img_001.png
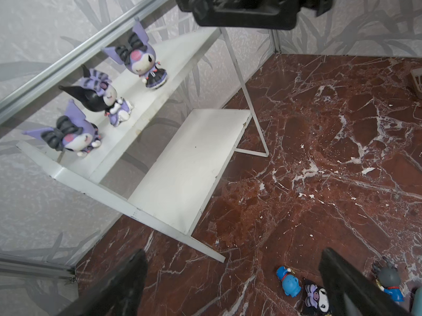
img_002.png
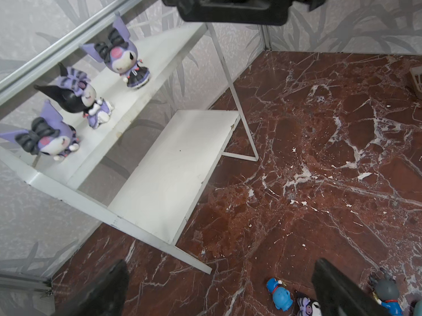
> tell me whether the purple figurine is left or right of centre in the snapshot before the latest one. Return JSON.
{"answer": "left"}
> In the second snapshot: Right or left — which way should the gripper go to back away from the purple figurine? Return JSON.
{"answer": "right"}
